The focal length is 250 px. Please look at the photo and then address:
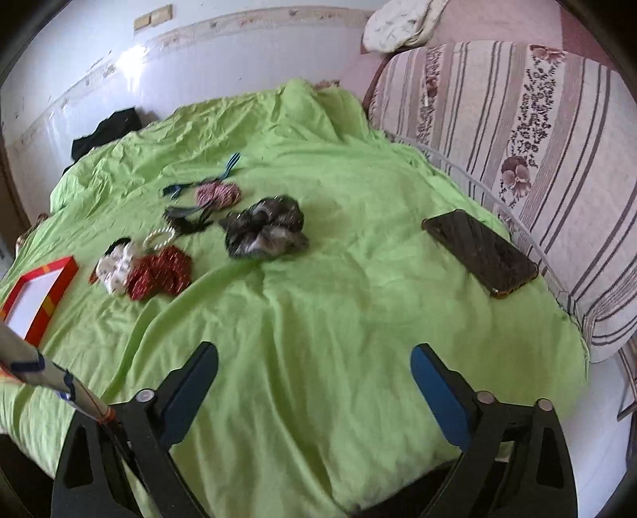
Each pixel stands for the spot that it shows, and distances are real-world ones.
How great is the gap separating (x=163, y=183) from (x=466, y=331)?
678mm

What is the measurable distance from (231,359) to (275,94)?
2.219 ft

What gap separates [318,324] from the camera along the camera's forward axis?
19.8 cm

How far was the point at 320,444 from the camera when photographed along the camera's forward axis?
13.5 cm

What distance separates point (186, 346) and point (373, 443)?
0.173m

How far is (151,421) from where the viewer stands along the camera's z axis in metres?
0.054

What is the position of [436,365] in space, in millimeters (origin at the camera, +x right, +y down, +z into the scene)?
(49, 36, 84)

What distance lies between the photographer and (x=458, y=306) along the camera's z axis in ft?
0.611

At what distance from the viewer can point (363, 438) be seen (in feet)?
0.437

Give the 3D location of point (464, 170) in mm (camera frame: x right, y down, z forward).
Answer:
(249, -171, 321)

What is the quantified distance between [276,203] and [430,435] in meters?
0.264

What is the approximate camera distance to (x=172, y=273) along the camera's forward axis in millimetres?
245

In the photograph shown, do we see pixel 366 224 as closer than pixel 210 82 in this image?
Yes

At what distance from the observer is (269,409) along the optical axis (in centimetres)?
15.0

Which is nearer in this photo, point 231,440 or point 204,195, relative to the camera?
point 231,440

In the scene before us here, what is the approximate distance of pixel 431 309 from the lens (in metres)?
0.189

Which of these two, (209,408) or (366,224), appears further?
(366,224)
